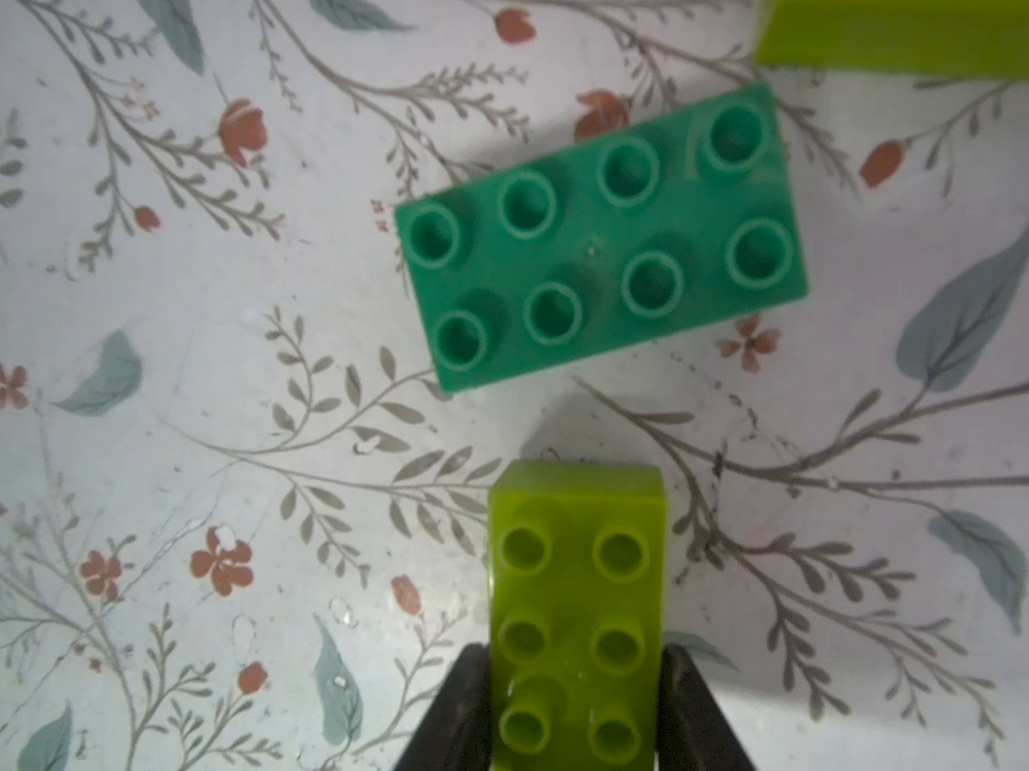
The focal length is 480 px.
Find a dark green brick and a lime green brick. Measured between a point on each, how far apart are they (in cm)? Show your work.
Dark green brick: at (600, 238), depth ~ 7.7 cm
Lime green brick: at (577, 564), depth ~ 8.4 cm
Offset across the image ~ 5.1 cm
Depth offset = 8.4 - 7.7 = 0.7 cm
Total distance = sqrt(offset across the image**2 + depth offset**2) = sqrt(5.1**2 + 0.7**2) = 5.1 cm
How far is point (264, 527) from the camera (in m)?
0.116
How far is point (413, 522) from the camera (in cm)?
11.0
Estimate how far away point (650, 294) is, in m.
0.076
